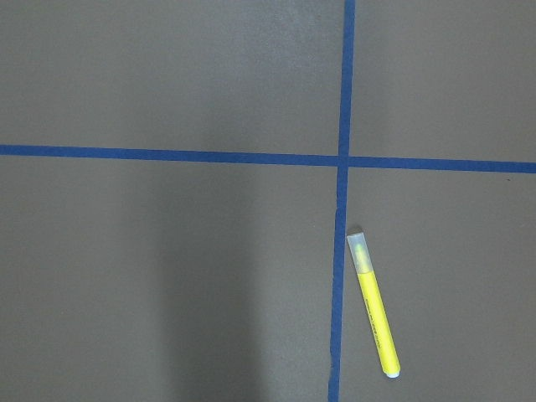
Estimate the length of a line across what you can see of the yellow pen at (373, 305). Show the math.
Actual span: about 13.5 cm
Endpoints: (354, 234), (393, 376)
Span in the image = sqrt((393 - 354)^2 + (376 - 234)^2) = 147 px
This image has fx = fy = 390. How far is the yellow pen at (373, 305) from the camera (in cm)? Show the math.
Distance = focal length * actual span / span in the image = 390 * 13.5 / 147 = 35.8 cm
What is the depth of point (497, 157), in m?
0.359
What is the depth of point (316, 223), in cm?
36.8
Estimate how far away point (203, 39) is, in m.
0.372
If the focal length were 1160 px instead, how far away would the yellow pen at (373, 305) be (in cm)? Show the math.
Distance = focal length * actual span / span in the image = 1160 * 13.5 / 147 = 106.5 cm
